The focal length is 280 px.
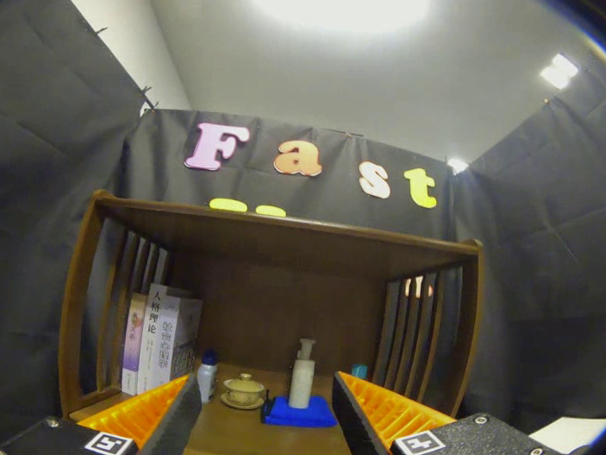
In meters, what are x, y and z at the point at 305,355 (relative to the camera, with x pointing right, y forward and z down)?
(0.012, 0.531, 0.301)

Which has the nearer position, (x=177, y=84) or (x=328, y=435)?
(x=328, y=435)

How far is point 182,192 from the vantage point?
1.099 m

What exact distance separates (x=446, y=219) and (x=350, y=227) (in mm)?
1170

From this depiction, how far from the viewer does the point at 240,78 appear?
2039 millimetres

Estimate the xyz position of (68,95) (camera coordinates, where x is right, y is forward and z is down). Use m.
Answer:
(-0.851, 0.676, -0.632)

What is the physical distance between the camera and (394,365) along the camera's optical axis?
49.2 centimetres

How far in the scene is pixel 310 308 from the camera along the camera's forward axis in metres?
0.633

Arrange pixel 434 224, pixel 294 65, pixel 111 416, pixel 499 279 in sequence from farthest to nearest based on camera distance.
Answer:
pixel 294 65, pixel 434 224, pixel 499 279, pixel 111 416

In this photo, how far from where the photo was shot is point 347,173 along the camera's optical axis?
51.19 inches

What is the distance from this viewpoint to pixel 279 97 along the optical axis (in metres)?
2.223

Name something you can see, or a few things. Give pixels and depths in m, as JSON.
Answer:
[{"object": "saucer", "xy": [234, 405], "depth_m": 0.432}, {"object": "white pump bottle", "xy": [302, 376], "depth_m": 0.500}, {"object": "curved countertop", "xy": [258, 445], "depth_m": 0.307}, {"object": "blue cap", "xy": [209, 359], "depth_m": 0.462}, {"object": "blue block", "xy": [299, 413], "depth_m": 0.435}]

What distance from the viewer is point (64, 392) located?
203mm

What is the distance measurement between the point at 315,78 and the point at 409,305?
208.7 cm

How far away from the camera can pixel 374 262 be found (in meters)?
0.469

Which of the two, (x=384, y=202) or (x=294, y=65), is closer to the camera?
(x=384, y=202)

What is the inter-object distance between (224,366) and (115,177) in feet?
3.302

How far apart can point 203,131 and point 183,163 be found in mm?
240
